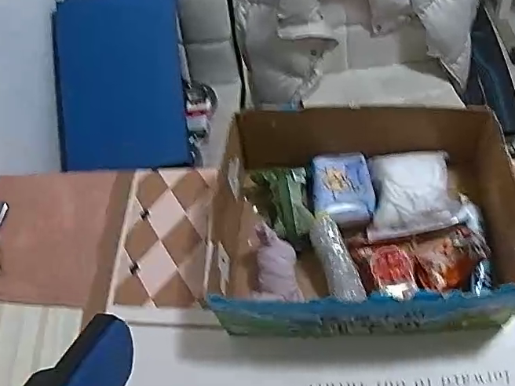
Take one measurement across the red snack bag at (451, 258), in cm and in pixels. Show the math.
True size ≈ 8.4 cm
Endpoints: (417, 271), (486, 246)
Size in the image = √((486 - 417)² + (271 - 246)²) = 73 px
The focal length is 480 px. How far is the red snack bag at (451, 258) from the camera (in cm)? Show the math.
Distance = focal length · true size / size in the image = 480 · 8.4 / 73 = 55.2 cm
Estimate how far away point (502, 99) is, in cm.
160.7
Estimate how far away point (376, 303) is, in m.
0.438
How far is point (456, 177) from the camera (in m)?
0.643
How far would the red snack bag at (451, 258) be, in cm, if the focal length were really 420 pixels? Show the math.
Distance = focal length · true size / size in the image = 420 · 8.4 / 73 = 48.3 cm
